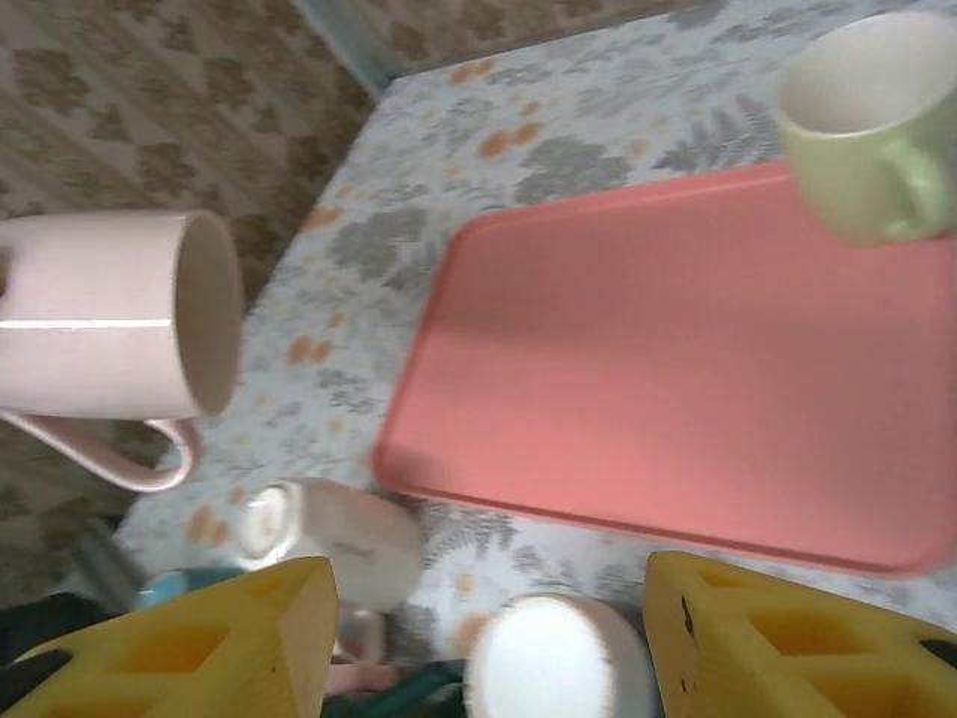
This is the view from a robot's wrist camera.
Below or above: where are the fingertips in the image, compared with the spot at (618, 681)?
Above.
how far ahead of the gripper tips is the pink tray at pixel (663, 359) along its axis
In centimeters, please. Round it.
28 centimeters.
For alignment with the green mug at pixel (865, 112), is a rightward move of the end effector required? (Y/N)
Y.
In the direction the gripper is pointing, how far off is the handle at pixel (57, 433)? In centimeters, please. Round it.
12 centimeters.
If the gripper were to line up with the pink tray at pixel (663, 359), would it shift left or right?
Right.
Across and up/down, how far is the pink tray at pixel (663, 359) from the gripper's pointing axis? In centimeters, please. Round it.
Right: 12 centimeters and down: 9 centimeters.
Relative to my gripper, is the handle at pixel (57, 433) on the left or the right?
Left.
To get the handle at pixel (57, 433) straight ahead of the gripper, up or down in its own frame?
Down.
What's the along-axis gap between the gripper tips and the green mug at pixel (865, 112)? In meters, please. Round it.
0.28 meters.
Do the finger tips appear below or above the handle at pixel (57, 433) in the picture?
Below.
